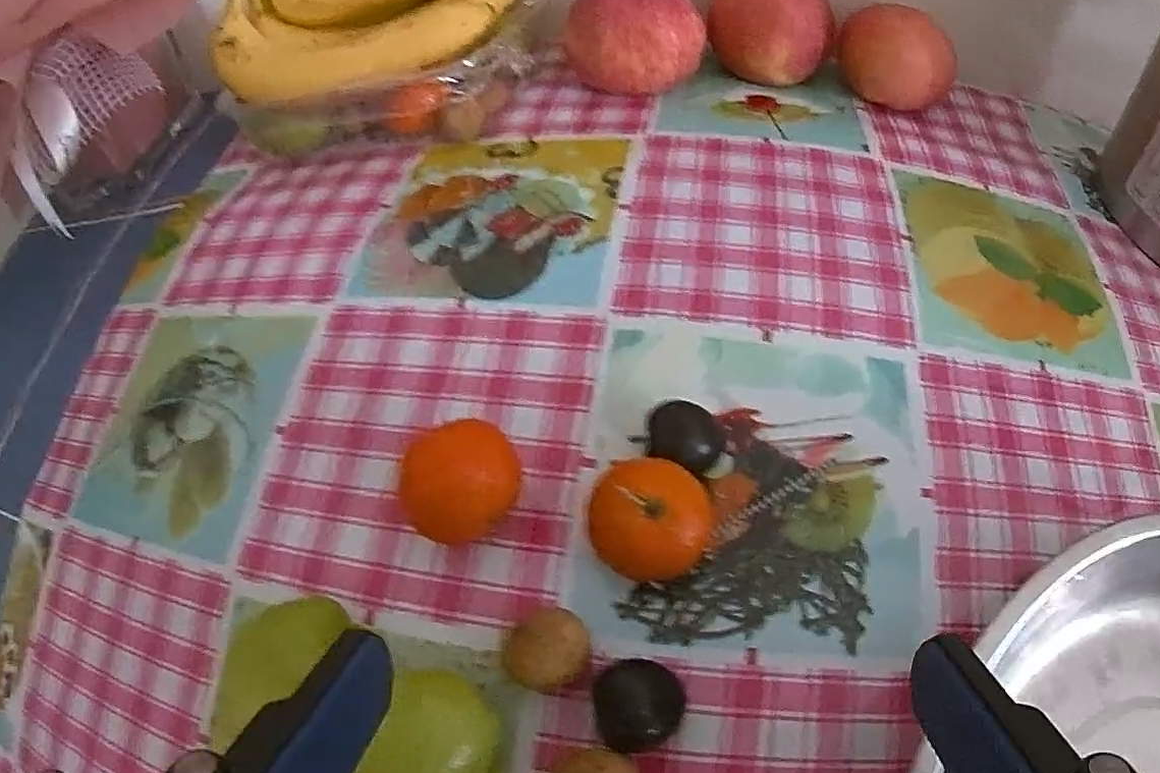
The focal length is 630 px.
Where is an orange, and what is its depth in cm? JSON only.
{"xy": [461, 472], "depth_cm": 17.5}
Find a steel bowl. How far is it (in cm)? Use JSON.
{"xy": [1157, 642], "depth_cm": 17.0}
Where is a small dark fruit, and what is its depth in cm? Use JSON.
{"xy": [637, 697], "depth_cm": 15.9}
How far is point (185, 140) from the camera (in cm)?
34.2
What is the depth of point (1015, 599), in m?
0.155
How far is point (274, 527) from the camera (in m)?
0.202
